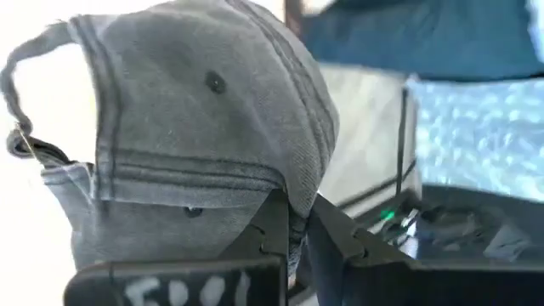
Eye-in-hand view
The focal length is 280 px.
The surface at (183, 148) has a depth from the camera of 107 mm.
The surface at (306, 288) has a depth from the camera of 347 mm.
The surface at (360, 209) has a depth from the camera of 437 mm.
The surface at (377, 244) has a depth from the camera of 66 mm.
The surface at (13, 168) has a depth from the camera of 181 mm.
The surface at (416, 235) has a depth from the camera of 448 mm.
